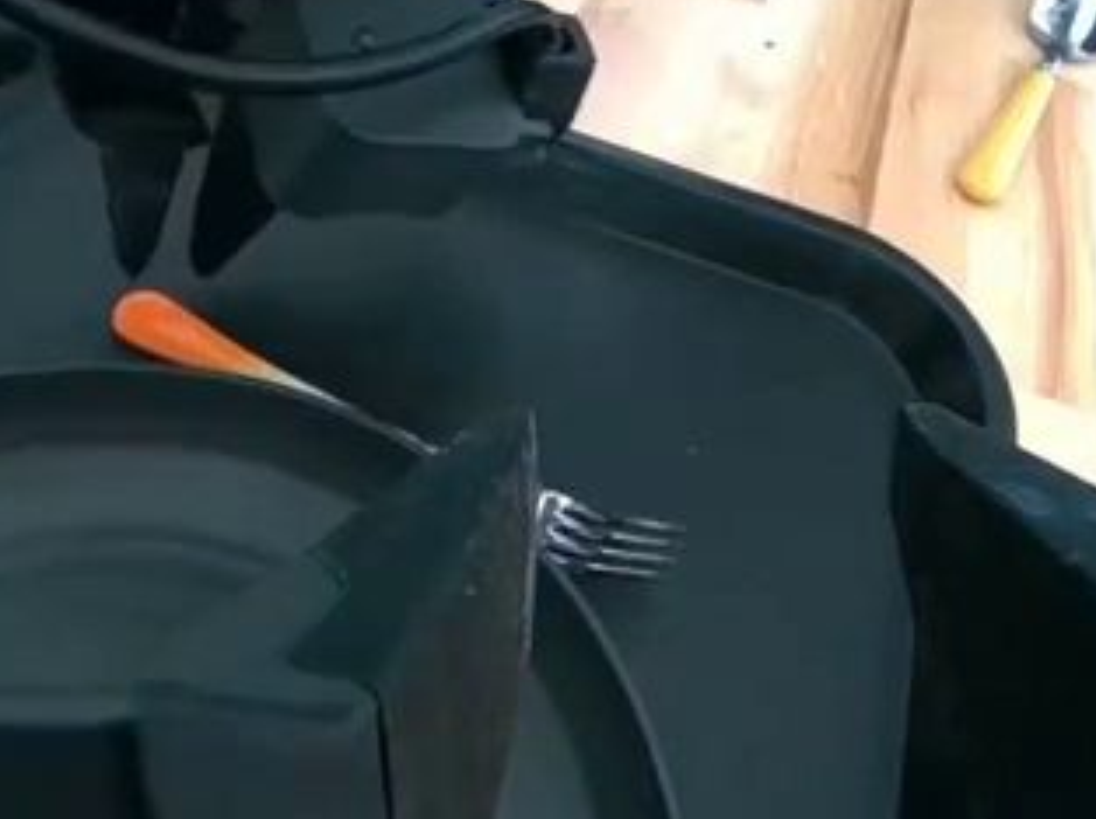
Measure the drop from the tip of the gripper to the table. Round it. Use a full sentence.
The fingertips are 20 cm off the table.

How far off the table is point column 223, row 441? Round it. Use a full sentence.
Relative to the table, the height of point column 223, row 441 is 3 cm.

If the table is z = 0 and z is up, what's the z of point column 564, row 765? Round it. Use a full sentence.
Point column 564, row 765 is 3 cm above the table.

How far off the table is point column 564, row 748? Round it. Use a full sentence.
Measured up from the table, point column 564, row 748 is at 3 cm.

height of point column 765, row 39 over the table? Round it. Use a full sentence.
Point column 765, row 39 is 0 cm above the table.

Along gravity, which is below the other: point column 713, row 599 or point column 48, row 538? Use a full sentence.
The one that's lower is point column 713, row 599.

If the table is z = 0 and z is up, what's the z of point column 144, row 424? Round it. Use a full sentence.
Point column 144, row 424 is 3 cm above the table.

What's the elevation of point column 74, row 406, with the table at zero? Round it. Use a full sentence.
Relative to the table, the height of point column 74, row 406 is 3 cm.

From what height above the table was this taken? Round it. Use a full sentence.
The camera is 29 cm above the table.

